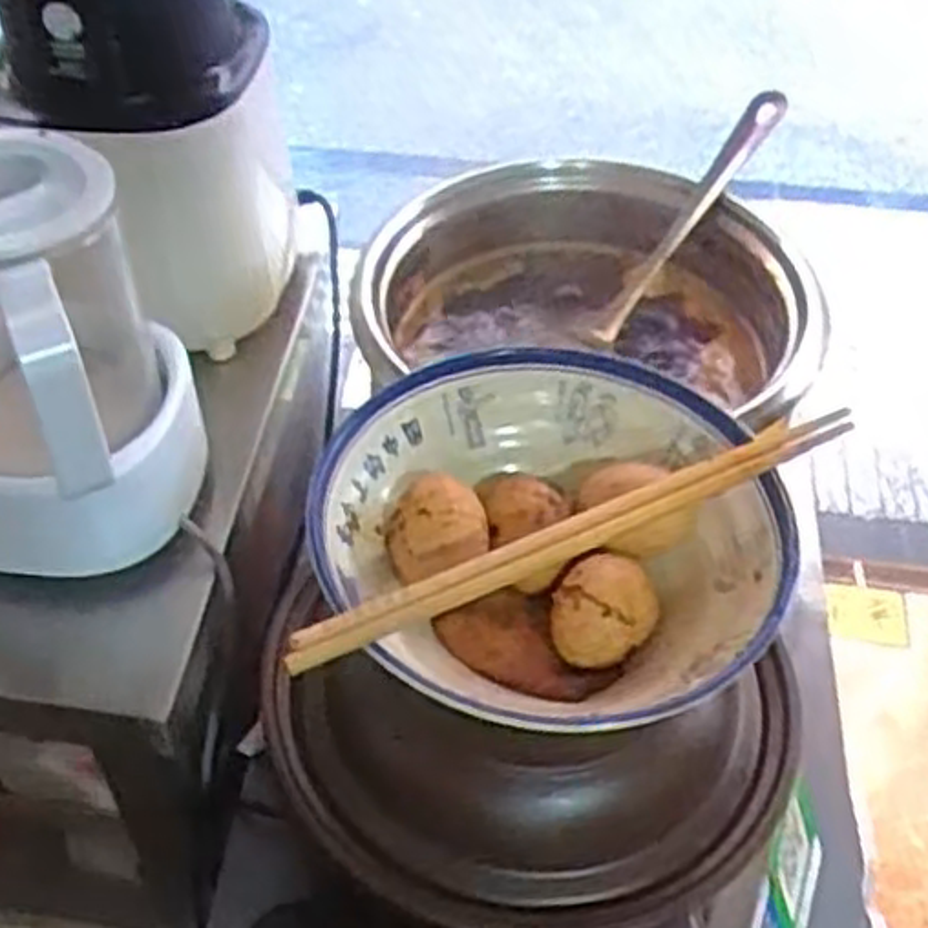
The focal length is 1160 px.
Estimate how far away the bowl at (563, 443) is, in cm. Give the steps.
Opposite edges: (306, 540), (798, 540)
Actual span ≈ 21.6 cm
Apparent span = 798 − 306 = 492 px
Depth = focal length × actual span / apparent span = 1160 × 21.6 / 492 = 50.9 cm
